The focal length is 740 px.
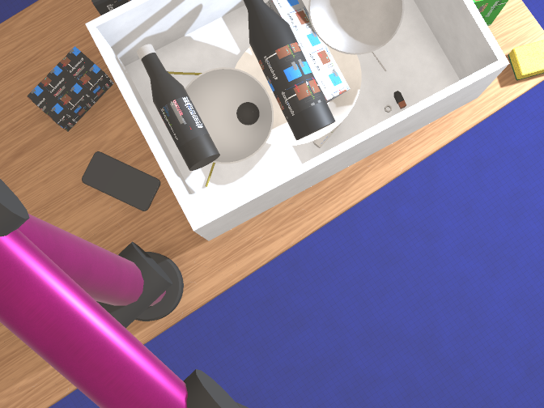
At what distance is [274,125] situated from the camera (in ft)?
4.646

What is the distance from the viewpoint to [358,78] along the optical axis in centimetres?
138.2

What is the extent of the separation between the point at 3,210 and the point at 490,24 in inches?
43.44

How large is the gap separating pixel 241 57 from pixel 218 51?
0.050 meters

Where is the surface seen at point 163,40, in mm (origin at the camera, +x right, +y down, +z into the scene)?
(-212, -320, 1457)

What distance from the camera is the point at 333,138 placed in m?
1.455

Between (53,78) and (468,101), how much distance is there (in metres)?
0.798

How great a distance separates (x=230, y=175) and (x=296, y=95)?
0.267 meters

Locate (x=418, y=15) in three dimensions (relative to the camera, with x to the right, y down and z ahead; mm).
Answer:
(295, -377, 1481)

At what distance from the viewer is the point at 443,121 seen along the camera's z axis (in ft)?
4.776

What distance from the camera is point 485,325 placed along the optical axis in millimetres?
2182

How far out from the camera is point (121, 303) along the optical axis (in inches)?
46.28

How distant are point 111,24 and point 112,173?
0.986 feet

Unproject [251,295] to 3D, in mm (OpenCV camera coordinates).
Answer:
(-61, 271, 2214)

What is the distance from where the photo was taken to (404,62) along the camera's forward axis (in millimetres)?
1469

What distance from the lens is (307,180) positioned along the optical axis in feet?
4.376

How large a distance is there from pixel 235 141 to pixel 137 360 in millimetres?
709

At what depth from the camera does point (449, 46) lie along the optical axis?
1425 mm
